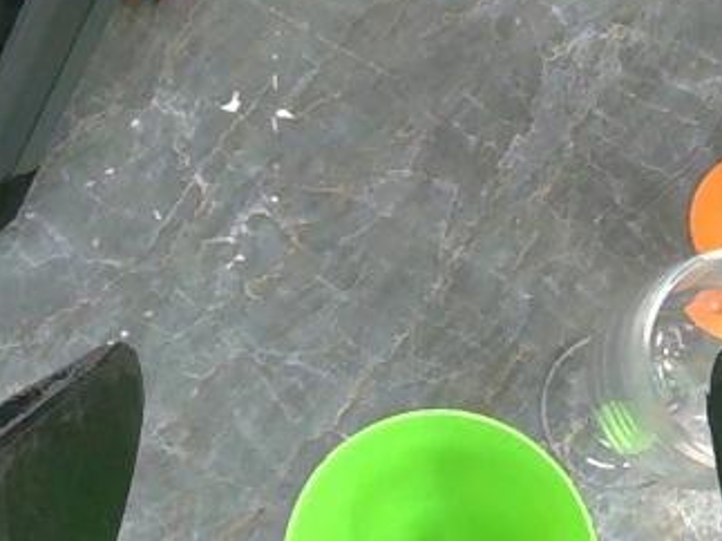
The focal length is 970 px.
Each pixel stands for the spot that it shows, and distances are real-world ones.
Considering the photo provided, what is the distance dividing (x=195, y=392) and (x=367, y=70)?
0.559 feet

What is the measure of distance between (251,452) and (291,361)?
4.3cm

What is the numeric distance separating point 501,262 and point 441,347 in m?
0.05

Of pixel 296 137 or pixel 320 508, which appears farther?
pixel 296 137

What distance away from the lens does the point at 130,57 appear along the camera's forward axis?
0.47 metres

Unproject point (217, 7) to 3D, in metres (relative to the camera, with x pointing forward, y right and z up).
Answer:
(0.477, -0.069, 0.128)

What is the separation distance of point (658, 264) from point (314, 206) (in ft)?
0.53

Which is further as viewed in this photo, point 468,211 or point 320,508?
point 468,211

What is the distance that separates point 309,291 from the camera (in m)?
0.44

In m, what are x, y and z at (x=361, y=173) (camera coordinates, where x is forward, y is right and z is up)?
(0.452, 0.001, 0.045)

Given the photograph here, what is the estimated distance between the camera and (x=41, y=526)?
4.48 inches

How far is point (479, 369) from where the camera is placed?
1.399ft

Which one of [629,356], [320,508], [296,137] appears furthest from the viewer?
[296,137]

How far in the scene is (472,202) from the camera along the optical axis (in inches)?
17.52

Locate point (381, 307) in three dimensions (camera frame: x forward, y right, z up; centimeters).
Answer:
(43.6, 1.0, -1.6)

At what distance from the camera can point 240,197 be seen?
0.45m

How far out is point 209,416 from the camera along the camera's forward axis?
0.43 meters

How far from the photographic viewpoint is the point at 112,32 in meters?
0.48

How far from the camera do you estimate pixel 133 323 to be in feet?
1.45

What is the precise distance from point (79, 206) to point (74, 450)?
1.141 feet

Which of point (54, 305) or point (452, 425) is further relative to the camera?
point (54, 305)

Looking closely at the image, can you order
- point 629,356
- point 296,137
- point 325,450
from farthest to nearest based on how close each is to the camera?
point 296,137 > point 325,450 > point 629,356

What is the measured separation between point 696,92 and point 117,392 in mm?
381
